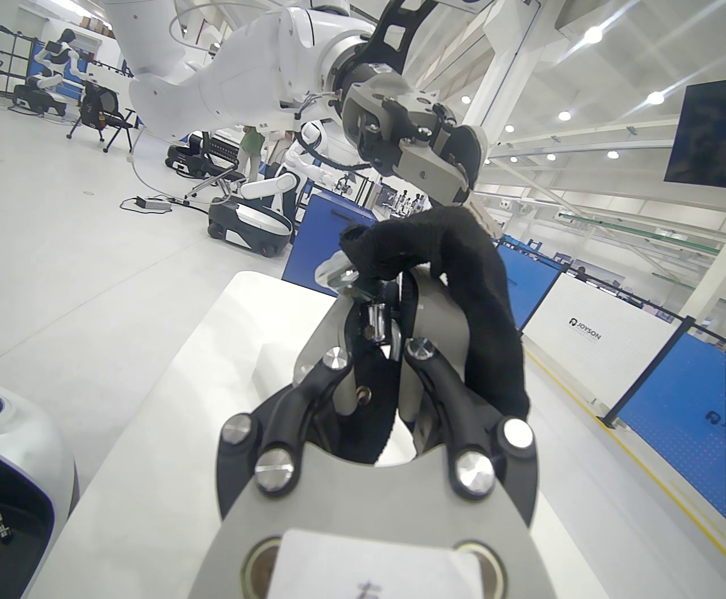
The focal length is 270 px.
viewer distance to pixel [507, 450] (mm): 65
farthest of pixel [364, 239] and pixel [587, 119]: pixel [587, 119]
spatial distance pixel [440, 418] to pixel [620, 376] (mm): 3502
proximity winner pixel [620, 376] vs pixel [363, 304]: pixel [363, 304]
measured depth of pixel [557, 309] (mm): 3437
